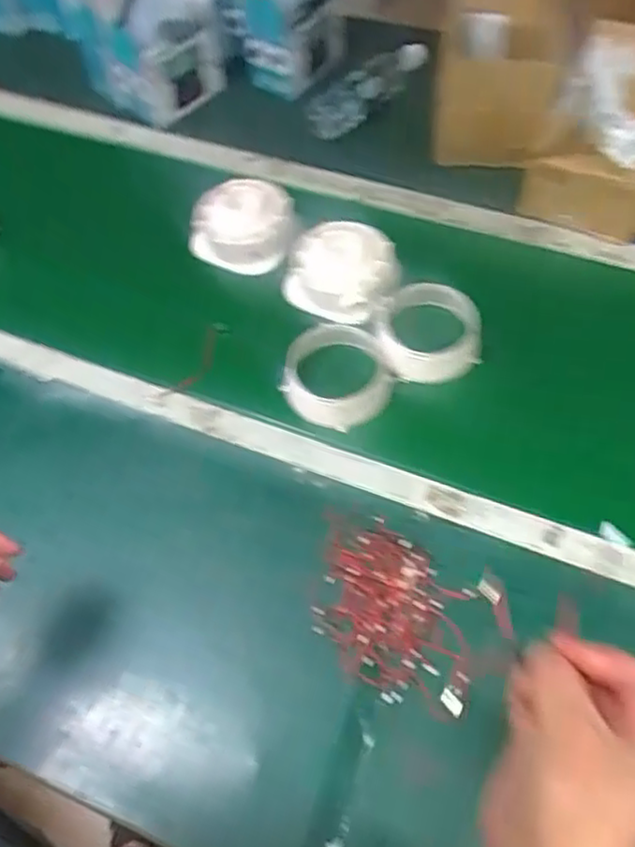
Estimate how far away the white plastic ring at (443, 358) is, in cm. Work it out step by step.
Endpoints: (374, 331), (481, 331)
True span ≈ 13.6 cm
Span in pixels = 481 − 374 = 107 px
Focal length ≈ 680 px
Distance from the camera = focal length × true span / span in pixels = 680 × 13.6 / 107 = 86.4 cm
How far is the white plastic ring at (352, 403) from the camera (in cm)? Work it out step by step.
Endpoints: (281, 377), (394, 378)
True span ≈ 13.7 cm
Span in pixels = √((394 − 281)² + (378 − 377)²) = 113 px
Distance from the camera = focal length × true span / span in pixels = 680 × 13.7 / 113 = 82.4 cm
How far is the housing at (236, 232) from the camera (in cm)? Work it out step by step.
Endpoints: (190, 225), (296, 225)
True span ≈ 14.9 cm
Span in pixels = 296 − 190 = 106 px
Distance from the camera = focal length × true span / span in pixels = 680 × 14.9 / 106 = 95.6 cm
